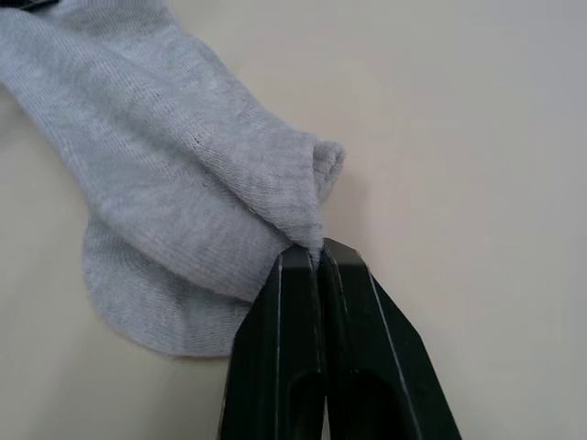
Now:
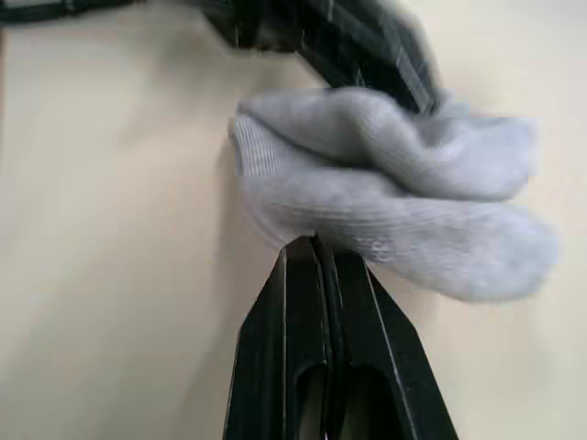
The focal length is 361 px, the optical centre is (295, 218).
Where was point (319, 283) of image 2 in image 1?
on the gripper
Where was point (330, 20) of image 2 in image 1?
moved
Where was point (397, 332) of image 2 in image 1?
on the gripper
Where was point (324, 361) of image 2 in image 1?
on the gripper
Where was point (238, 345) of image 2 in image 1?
on the gripper
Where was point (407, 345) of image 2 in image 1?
on the gripper
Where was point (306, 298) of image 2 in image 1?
on the gripper
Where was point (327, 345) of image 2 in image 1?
on the gripper
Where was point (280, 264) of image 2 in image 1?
on the gripper
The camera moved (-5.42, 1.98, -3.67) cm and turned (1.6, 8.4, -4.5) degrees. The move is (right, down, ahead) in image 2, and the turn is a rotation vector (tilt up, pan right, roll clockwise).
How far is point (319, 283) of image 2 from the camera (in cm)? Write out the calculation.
Match in image 1: it moves with the camera, so can't triangulate
Depth by eye ≈ 6.9 cm
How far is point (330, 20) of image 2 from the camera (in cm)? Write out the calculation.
Match in image 1: it moved, so can't triangulate
Depth by eye ≈ 11.4 cm
